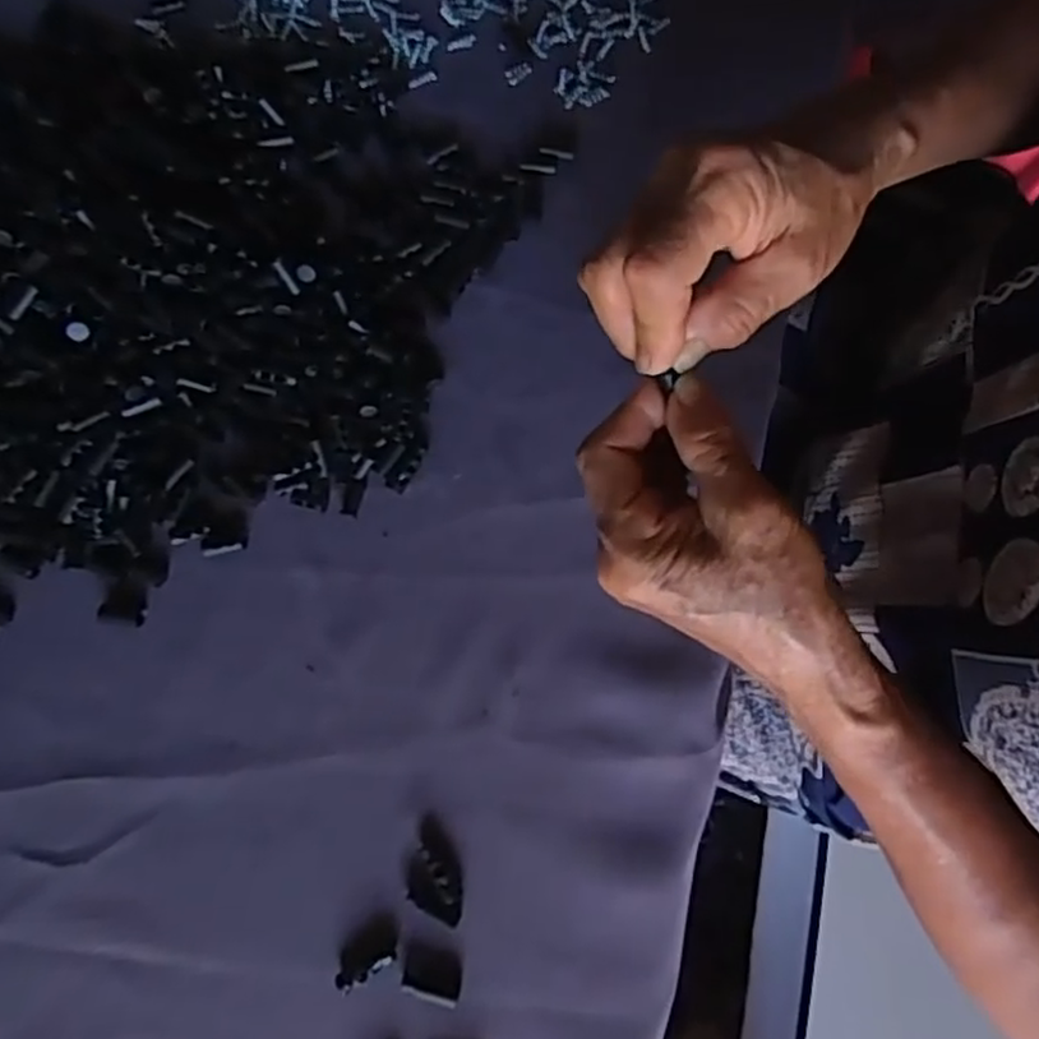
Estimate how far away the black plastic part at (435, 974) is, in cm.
34.4
